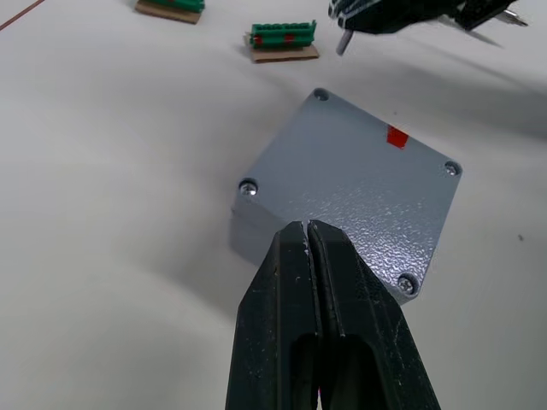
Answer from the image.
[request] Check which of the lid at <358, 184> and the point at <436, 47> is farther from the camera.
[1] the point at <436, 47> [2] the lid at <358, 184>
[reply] 1
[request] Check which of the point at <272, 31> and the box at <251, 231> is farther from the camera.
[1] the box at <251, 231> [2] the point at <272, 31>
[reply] 2
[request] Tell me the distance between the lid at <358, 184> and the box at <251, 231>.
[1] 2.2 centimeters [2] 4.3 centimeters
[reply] 2
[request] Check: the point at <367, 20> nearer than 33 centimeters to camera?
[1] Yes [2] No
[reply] 1
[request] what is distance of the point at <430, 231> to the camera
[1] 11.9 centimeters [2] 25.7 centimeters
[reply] 1
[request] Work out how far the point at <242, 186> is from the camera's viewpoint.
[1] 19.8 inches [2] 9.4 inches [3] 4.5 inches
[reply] 3
